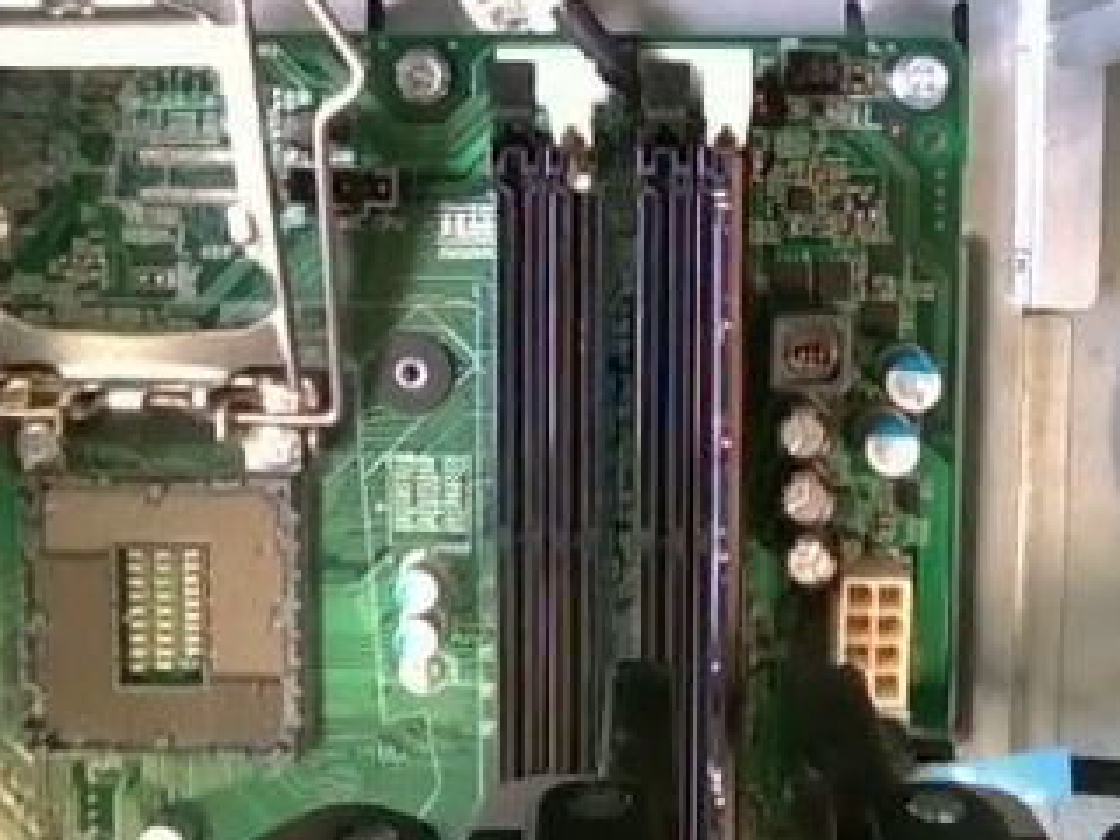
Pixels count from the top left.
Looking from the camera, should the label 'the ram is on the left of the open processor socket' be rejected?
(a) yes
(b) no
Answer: a
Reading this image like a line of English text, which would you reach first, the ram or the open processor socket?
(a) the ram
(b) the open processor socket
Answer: b
